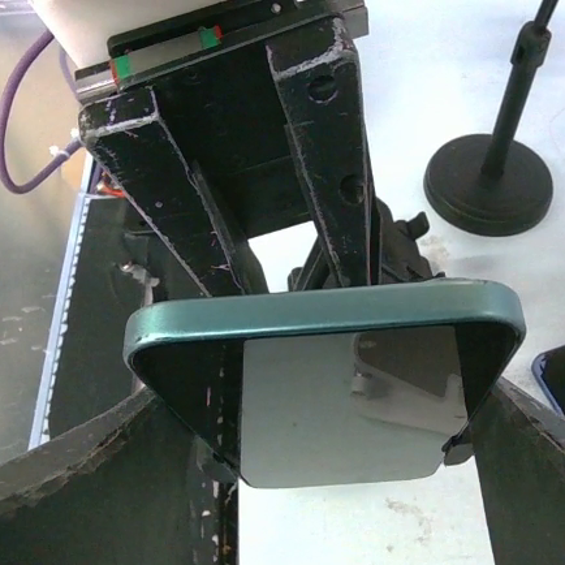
Distance from the fingertips to the teal phone seen at (324, 383): 4 cm.
The depth of the black stand seen at (490, 181) is 49 cm.
The left/right gap between the gripper fingers and the black stand seen at (490, 181) measures 14 cm to the right.
